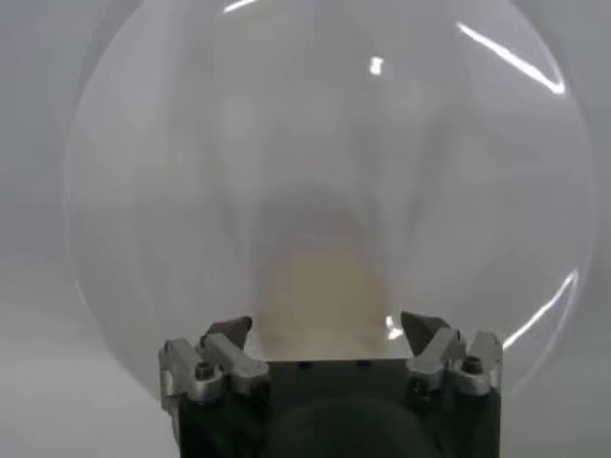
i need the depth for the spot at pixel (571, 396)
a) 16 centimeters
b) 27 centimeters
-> b)
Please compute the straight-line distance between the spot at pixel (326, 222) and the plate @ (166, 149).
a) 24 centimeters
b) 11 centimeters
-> b)
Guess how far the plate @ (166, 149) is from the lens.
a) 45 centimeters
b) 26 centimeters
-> b)
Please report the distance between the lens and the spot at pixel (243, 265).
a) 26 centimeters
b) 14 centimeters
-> a)
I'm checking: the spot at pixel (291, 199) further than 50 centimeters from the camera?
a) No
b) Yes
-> a)
